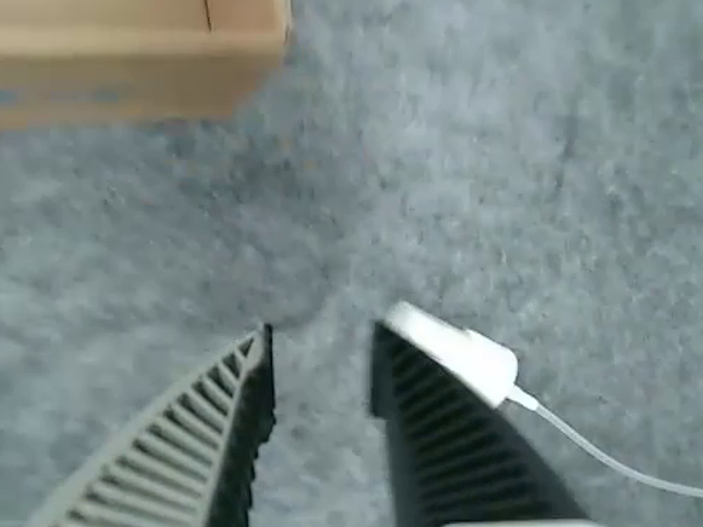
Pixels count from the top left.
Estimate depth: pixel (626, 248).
From where the picture was taken, pixel (626, 248) is about 9 in away.
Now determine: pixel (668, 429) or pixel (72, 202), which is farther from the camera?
Seen from the camera, of pixel (668, 429) and pixel (72, 202) the further one is pixel (668, 429).
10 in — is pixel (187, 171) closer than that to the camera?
Yes
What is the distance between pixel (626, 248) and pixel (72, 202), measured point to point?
A string stretched from pixel (626, 248) to pixel (72, 202) would measure 7 in.
